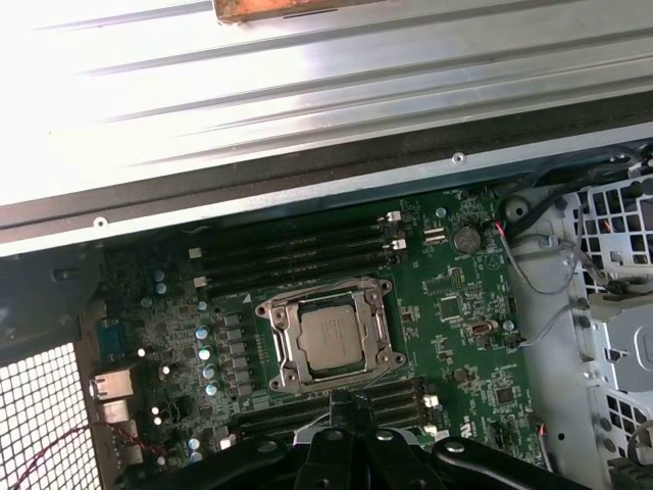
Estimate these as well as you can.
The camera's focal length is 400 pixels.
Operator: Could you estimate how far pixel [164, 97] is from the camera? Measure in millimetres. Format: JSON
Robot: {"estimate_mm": 310}
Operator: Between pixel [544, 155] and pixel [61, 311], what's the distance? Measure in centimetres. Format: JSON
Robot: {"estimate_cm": 24.7}
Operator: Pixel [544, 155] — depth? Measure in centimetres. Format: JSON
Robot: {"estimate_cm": 15.8}
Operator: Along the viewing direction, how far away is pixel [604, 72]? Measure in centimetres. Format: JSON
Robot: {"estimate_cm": 32.1}
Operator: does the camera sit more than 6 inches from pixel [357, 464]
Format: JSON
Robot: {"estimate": false}
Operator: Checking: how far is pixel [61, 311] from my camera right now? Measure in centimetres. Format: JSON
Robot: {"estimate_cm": 21.7}
